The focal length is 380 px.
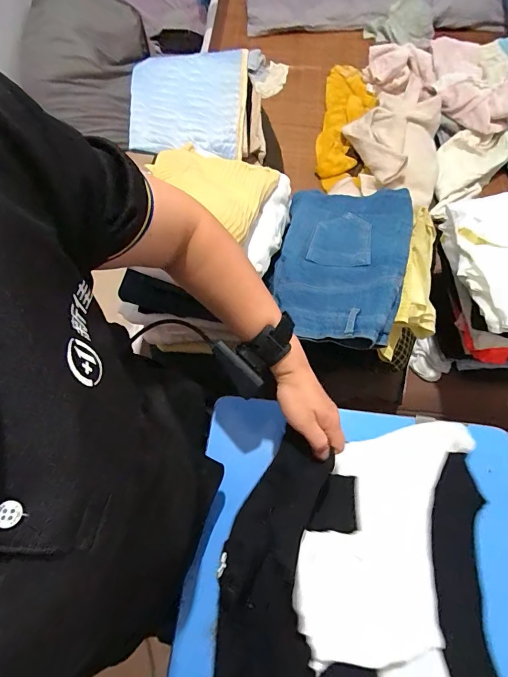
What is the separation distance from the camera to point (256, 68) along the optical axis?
4.400 ft

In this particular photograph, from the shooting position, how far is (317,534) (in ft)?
1.417

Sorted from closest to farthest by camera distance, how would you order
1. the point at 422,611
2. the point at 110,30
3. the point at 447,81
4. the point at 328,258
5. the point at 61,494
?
the point at 61,494, the point at 422,611, the point at 328,258, the point at 447,81, the point at 110,30

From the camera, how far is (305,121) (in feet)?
4.173

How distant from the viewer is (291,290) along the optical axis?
1.858ft

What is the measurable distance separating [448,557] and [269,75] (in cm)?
151.5

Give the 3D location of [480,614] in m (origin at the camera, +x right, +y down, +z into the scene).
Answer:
(0.250, 0.306, 0.423)

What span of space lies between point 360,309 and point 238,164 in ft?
1.117

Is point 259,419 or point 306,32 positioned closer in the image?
point 259,419

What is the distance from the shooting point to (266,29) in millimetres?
1432

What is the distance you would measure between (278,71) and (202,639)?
5.300ft

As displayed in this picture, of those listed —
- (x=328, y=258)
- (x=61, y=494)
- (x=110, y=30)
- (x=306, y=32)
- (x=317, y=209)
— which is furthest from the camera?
(x=110, y=30)

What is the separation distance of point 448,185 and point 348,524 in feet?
3.468

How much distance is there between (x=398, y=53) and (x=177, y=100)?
2.805 feet

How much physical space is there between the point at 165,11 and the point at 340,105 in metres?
1.340

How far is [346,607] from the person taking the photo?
40.8cm

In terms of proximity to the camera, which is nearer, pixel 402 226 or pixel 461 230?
pixel 402 226

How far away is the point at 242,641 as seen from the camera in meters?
0.369

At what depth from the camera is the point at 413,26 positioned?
133.4 centimetres

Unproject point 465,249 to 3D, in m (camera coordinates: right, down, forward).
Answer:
(0.375, -0.157, 0.677)

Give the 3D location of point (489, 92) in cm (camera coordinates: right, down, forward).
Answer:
(66.0, -68.9, 107.1)

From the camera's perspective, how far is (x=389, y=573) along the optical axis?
42.0cm
